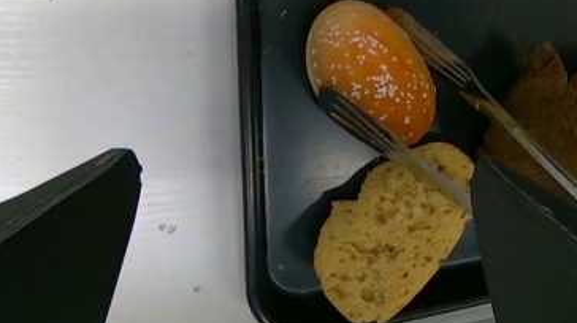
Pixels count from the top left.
> With x increasing rightward in the image, would sorting the list [the dark croissant at pixel [552, 116], the sesame-flecked orange bun at pixel [370, 68]] by ascending x leave it unchanged?
No.
> If the bread slices at pixel [390, 235] were spun around to face directly toward the dark croissant at pixel [552, 116], which side of the picture would it be facing, left or right?
Right.
> Would the NumPy slice img[:, img.shape[1] // 2:] include the bread slices at pixel [390, 235]?
Yes.
